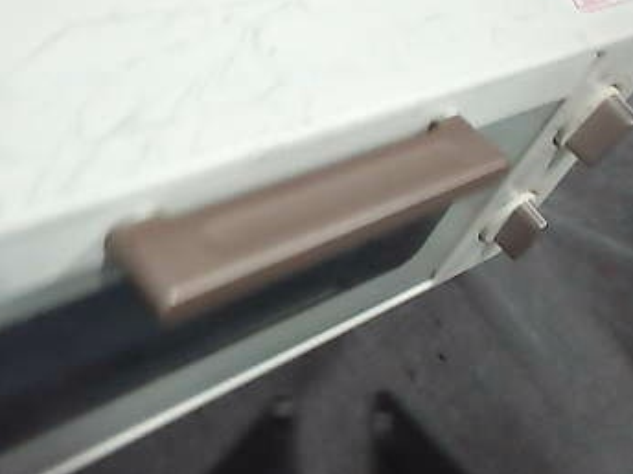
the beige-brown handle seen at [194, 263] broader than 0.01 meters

Yes.

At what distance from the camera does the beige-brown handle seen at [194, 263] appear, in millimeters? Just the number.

211

